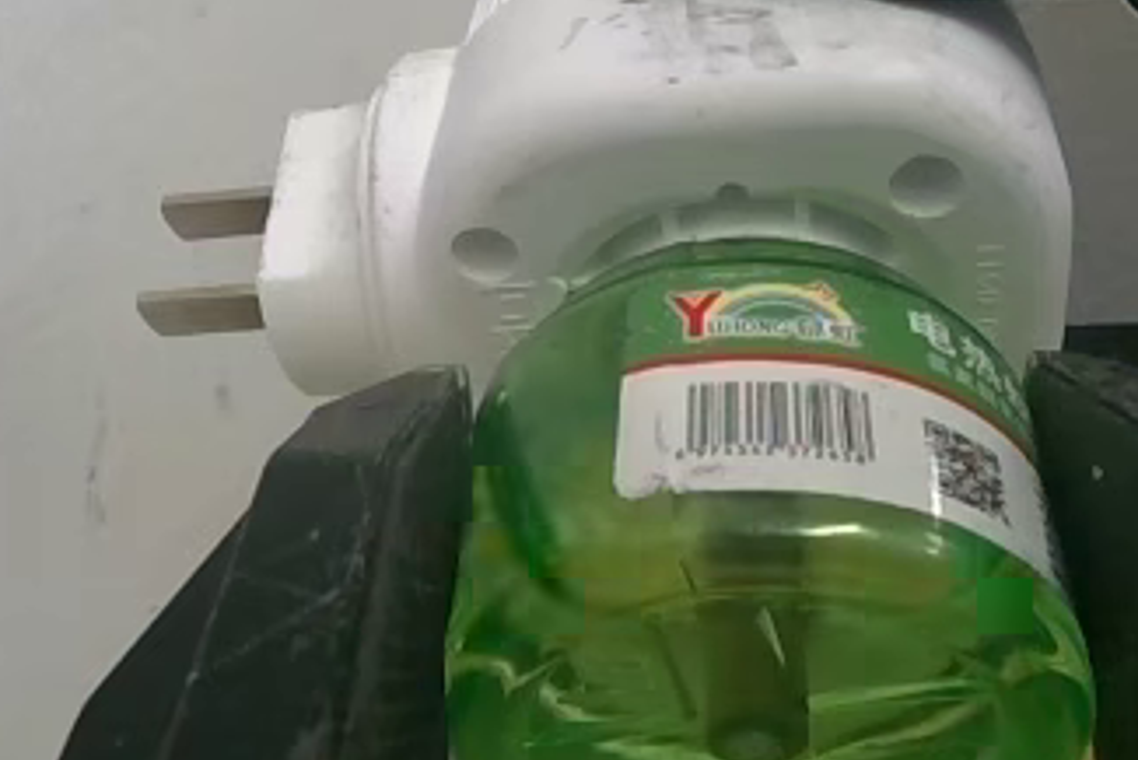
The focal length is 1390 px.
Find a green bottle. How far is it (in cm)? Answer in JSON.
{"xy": [775, 597], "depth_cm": 7.7}
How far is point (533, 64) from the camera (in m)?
0.100
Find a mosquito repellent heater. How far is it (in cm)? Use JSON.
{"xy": [698, 159], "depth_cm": 9.8}
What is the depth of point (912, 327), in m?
0.090
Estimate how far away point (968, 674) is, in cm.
7.9
